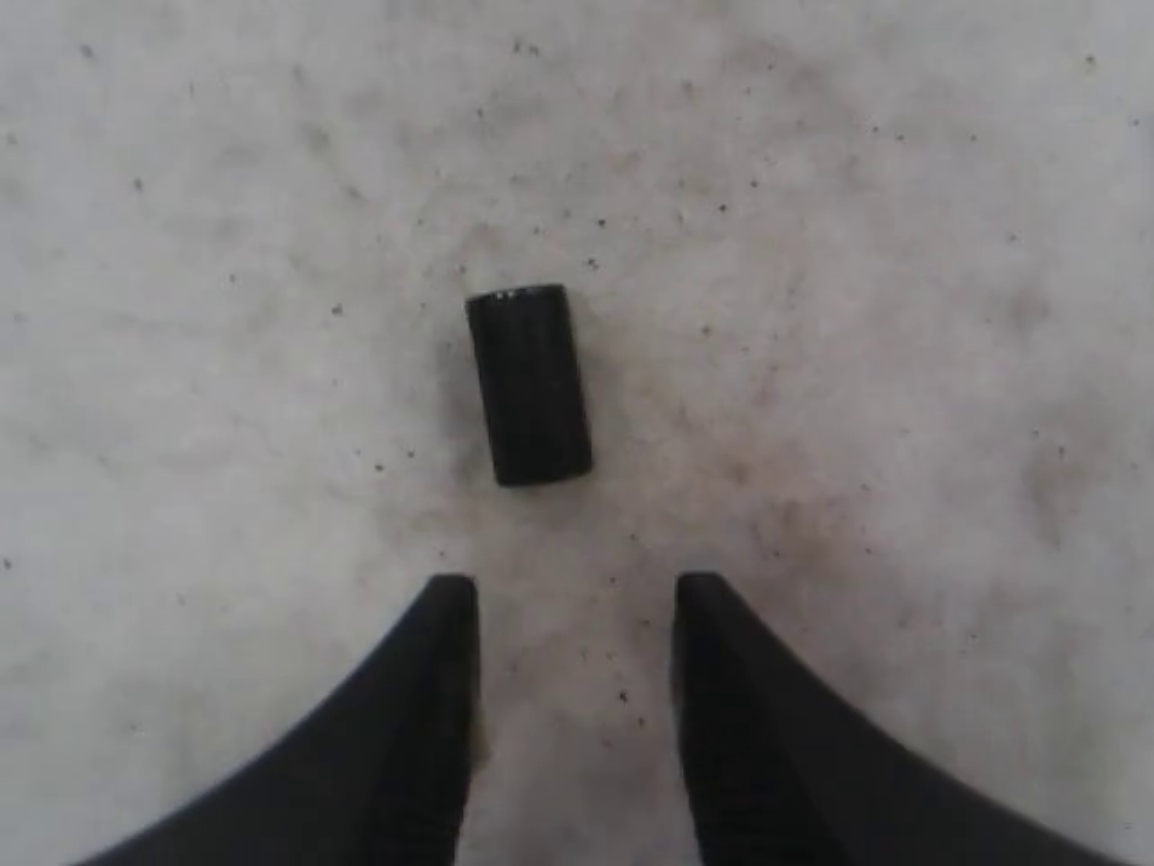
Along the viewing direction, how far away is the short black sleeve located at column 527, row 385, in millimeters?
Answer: 148 mm
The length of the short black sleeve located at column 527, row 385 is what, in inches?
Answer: 1.3 in
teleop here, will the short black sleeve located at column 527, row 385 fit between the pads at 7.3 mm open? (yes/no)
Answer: No
